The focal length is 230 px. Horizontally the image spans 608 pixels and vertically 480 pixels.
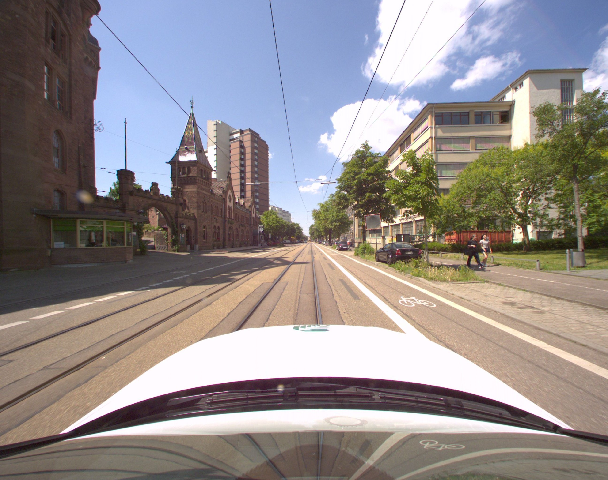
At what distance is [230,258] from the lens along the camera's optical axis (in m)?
20.4

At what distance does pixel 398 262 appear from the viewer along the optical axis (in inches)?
442

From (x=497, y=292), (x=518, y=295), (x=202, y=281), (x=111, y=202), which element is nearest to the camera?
(x=518, y=295)

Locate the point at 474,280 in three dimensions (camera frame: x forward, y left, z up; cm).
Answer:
(817, -597, -148)

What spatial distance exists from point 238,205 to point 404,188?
4175 centimetres

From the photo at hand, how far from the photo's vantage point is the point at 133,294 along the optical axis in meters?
7.02

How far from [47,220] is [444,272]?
2059 centimetres

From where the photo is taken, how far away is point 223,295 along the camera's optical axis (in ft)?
21.0

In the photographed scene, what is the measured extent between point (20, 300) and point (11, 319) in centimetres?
272

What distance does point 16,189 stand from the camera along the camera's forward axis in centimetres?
1148

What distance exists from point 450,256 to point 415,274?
31.0 feet

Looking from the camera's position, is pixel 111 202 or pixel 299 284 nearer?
pixel 299 284

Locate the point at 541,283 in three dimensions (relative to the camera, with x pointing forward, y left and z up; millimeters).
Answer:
(7023, -7208, -1377)

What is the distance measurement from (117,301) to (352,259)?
15155mm

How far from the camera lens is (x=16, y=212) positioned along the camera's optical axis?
11.4 metres

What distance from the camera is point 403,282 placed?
26.9 feet

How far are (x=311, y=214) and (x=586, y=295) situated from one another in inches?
2081

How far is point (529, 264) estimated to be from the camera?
10.5 m

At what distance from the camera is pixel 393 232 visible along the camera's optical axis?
5112 cm

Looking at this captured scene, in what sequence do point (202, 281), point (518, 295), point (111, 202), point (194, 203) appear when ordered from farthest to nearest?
point (194, 203)
point (111, 202)
point (202, 281)
point (518, 295)

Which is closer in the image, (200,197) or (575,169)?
(575,169)

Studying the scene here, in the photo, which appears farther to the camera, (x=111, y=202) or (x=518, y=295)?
(x=111, y=202)

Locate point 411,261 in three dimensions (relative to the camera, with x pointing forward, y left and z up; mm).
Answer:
(10554, -4807, -1038)
